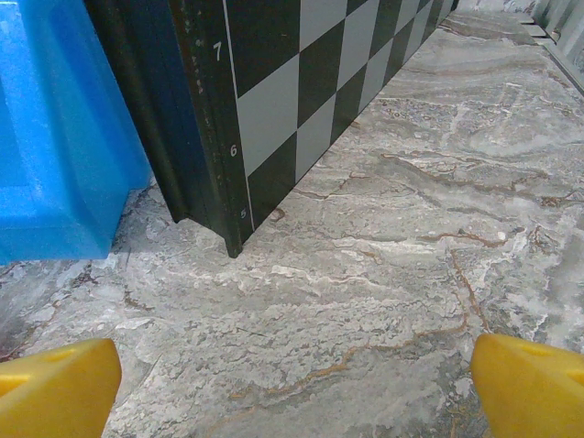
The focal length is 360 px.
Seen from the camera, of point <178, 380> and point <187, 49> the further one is point <178, 380>.
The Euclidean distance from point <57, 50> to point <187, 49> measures 5.5 centimetres.
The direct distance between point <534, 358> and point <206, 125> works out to 10.8 centimetres.
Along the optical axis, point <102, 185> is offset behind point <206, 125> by 3.8 centimetres.
